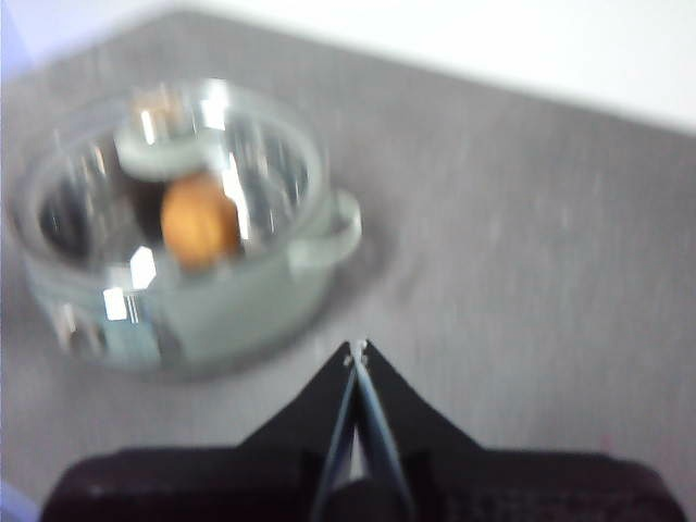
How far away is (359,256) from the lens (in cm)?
51.0

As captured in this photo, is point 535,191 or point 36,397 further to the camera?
point 535,191

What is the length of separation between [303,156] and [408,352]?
0.193 m

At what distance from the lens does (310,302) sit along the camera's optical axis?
0.416m

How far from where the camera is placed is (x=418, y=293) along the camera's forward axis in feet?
1.572

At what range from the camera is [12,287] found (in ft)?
1.549

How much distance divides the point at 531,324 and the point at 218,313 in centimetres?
28.4

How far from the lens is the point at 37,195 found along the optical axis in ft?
1.229

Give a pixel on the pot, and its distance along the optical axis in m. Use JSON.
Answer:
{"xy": [208, 295], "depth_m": 0.323}

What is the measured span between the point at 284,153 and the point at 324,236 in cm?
9.8

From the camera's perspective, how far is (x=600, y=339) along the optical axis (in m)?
0.445

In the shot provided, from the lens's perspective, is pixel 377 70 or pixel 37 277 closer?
pixel 37 277

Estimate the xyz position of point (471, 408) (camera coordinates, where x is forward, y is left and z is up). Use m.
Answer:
(0.401, -0.093, -0.121)

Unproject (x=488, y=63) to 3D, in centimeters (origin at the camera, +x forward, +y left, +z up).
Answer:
(75.7, -20.3, 30.1)

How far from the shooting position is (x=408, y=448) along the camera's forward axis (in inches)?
3.08

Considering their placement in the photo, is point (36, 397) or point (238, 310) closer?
point (238, 310)

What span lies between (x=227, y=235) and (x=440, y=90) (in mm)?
469

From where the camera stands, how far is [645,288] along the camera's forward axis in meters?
0.485
